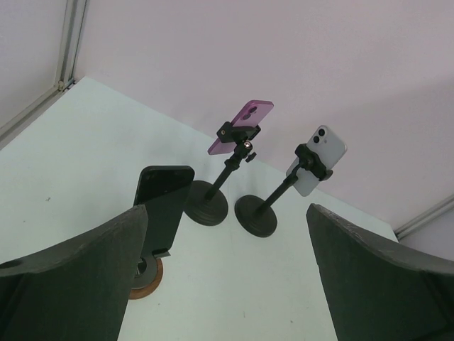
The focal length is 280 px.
A list of the two items meant to run from left to right was accidentally written right to left. Which item heads that mistaken list, the purple phone at column 241, row 117 or the white phone at column 329, row 148?
Answer:
the white phone
When shrinking the frame from the right edge only, which survives the crop longest, the purple phone at column 241, row 117 or the black phone at column 163, row 199?
Answer:
the black phone
If the arm must stay on the far side of the black phone at column 163, row 199 from the white phone at column 329, row 148, which side of the black phone at column 163, row 199 should it be on, left or right?
Answer:
left
When the low round-based stand at column 145, row 278 is dragged toward the photo's centre, which side of it leads, right or left?
Answer:
right
In a camera frame with z pointing forward, is the z-offset from the white phone at column 329, row 148 to the black phone at column 163, row 199 positive or negative?
Answer:
negative
